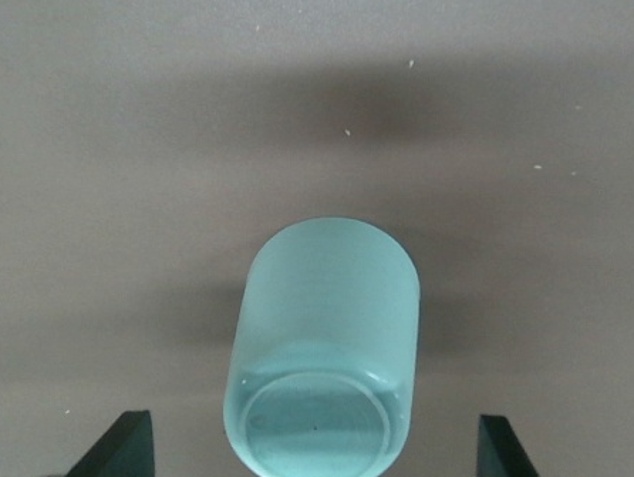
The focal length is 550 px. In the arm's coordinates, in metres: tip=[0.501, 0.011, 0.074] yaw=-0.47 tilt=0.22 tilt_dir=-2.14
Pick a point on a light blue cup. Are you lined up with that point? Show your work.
Light blue cup: pixel (320, 378)
Going straight down, the gripper lands at: (321, 427)
Gap right in the picture ≈ 0.000 m
Gap up in the picture ≈ 0.019 m
Picture right, in the arm's axes = (cos(yaw), sin(yaw)) = (cos(-0.47), sin(-0.47)) = (0.892, -0.453)
Picture up, in the arm's axes = (-sin(yaw), cos(yaw)) = (0.453, 0.892)
Move = gap right × picture right + gap up × picture up = 0.000 × (0.892, -0.453) + 0.019 × (0.453, 0.892) = (0.009, 0.017) m
Target = tip + move = (0.501, 0.011) + (0.009, 0.017) = (0.510, 0.028) m
Length of the move = √(0.009² + 0.017²) = 0.019 m
Lined up (within 0.02 m)? 0.019 < 0.02, so yes
